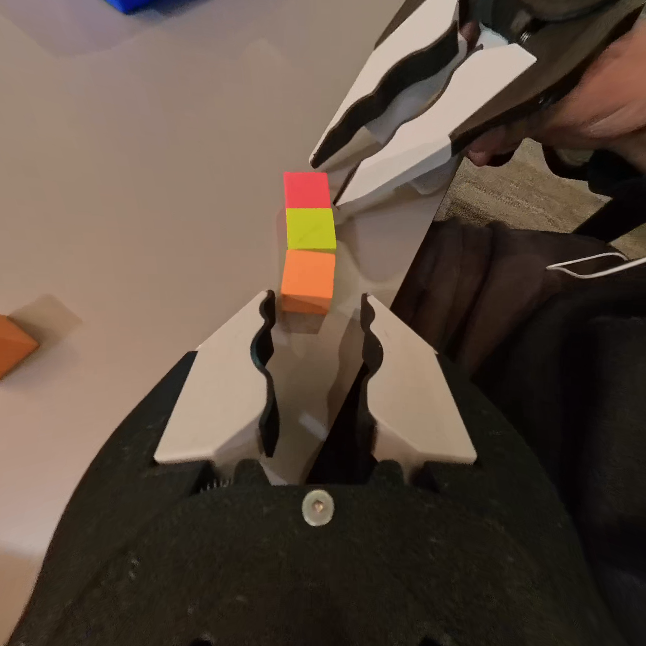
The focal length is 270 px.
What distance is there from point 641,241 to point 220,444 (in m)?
1.709

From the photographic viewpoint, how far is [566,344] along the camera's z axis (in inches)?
5.49

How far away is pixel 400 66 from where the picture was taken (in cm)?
14.3

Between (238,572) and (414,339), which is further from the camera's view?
(414,339)

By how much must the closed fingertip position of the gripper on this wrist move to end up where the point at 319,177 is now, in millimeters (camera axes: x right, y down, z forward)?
(-2, -69, 3)

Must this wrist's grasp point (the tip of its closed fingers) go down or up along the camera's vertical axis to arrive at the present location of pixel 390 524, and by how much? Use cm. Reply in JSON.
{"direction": "down", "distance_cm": 5.0}

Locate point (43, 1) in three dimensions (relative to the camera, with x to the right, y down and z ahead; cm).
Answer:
(-21.6, -24.8, 20.9)

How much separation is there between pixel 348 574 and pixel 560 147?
270 millimetres

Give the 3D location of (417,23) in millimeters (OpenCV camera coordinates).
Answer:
(48, -153, 139)

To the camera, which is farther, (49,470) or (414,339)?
(49,470)

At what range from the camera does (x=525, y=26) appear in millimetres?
117

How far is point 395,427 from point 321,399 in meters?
0.079

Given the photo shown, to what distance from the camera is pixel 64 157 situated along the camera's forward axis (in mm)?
171

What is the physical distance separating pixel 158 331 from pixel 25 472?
0.262ft

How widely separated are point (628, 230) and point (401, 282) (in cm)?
37.7

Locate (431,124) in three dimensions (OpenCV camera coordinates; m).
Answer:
(0.052, -0.096, 0.131)

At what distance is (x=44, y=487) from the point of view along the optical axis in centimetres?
12.0

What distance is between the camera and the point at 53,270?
0.149 m

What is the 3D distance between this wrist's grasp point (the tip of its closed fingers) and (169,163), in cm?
13.8

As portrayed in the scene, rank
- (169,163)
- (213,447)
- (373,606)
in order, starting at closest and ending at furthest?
(373,606), (213,447), (169,163)

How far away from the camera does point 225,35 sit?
0.220 m

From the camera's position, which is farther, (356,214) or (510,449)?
(356,214)

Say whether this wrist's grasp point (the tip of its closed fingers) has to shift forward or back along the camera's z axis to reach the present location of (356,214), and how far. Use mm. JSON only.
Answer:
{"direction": "forward", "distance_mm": 30}

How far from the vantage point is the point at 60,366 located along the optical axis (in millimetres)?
135

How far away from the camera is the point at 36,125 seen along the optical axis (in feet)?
0.576

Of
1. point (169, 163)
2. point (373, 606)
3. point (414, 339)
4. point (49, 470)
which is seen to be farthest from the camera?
point (169, 163)

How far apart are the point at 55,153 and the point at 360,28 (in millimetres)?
265
